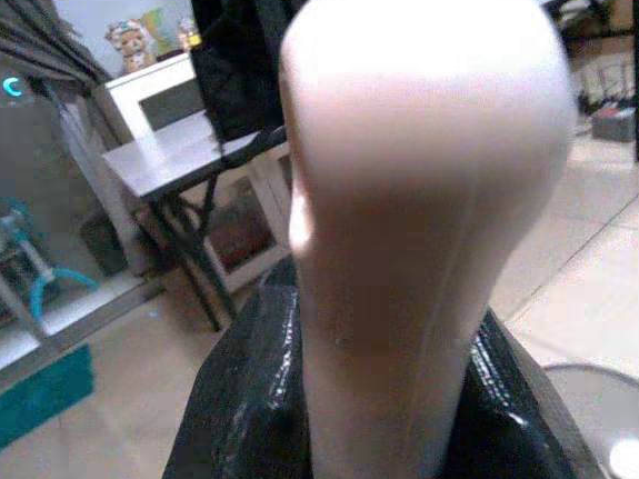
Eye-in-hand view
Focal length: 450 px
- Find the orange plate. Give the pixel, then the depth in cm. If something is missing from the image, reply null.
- null
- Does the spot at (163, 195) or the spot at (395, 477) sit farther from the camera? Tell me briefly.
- It's the spot at (163, 195).
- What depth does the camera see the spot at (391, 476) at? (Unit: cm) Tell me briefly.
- Estimated at 6.1cm.
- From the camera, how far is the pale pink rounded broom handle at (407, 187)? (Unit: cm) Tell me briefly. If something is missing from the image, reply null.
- Roughly 5.0cm from the viewpoint.
